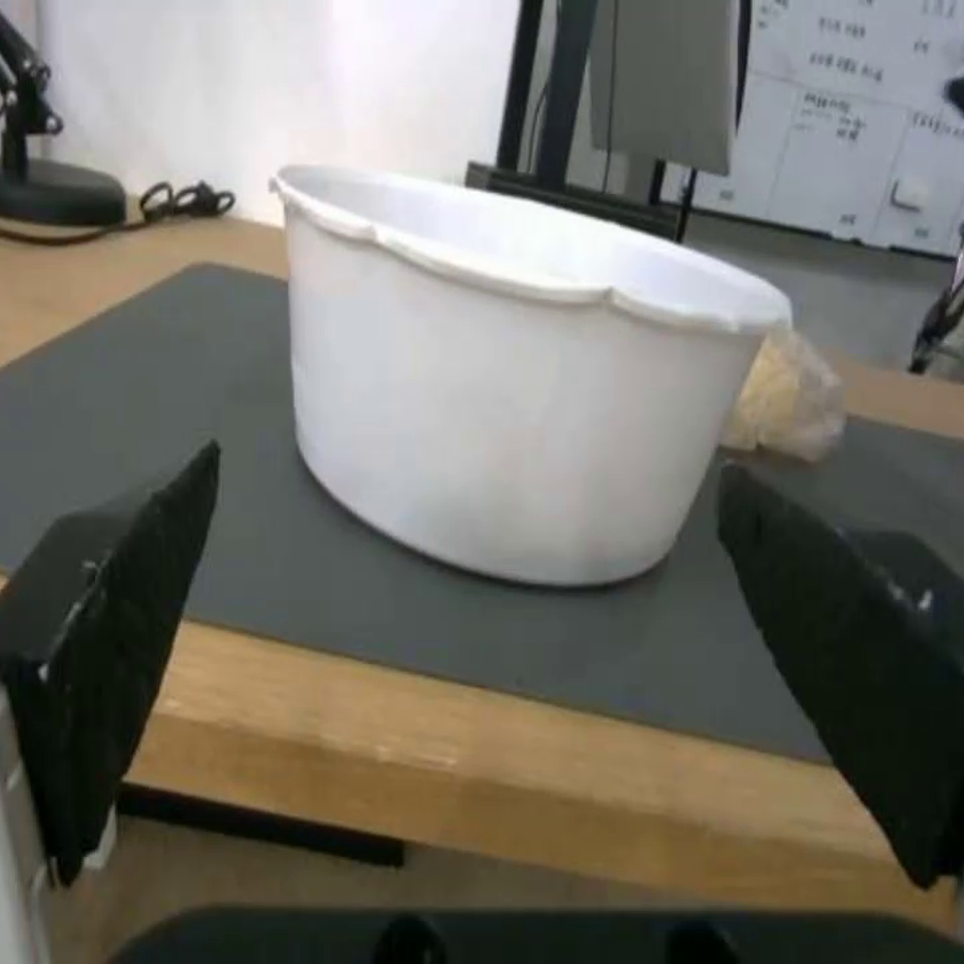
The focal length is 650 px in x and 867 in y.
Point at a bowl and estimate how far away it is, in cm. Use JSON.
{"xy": [524, 390], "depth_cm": 21.8}
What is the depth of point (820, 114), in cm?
259.0
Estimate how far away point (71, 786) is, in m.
0.078
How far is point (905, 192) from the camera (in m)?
2.668
